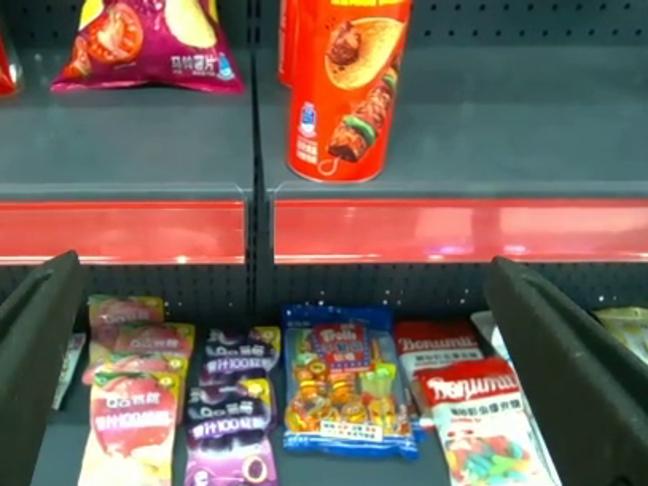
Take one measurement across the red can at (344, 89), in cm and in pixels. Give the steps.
Actual size ~ 6.2 cm
Endpoints: (291, 85), (394, 93)
Apparent size = sqrt((394 - 291)**2 + (93 - 85)**2) = 103 px
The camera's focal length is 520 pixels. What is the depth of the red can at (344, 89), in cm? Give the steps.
Distance = focal length * actual size / apparent size = 520 * 6.2 / 103 = 31.3 cm
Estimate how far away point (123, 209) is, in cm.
32.3
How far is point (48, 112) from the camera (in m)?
0.429
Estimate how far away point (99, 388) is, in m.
0.685
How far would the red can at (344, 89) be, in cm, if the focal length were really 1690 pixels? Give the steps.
Distance = focal length * actual size / apparent size = 1690 * 6.2 / 103 = 101.7 cm
